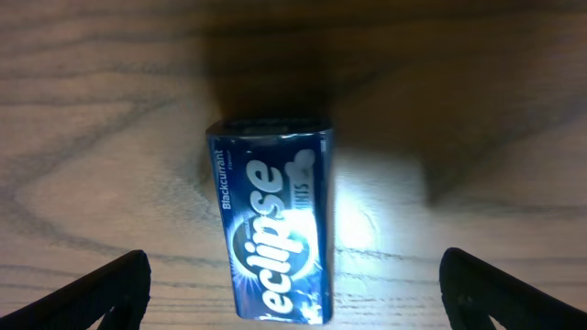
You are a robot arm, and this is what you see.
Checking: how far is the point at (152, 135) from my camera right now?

Around 11.7 cm

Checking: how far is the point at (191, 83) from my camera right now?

Around 10.7 cm

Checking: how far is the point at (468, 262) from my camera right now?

Around 8.2 cm

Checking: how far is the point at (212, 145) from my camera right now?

Around 9.0 cm

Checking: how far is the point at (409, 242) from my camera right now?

Around 11.8 cm

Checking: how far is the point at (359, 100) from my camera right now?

Around 10.1 cm

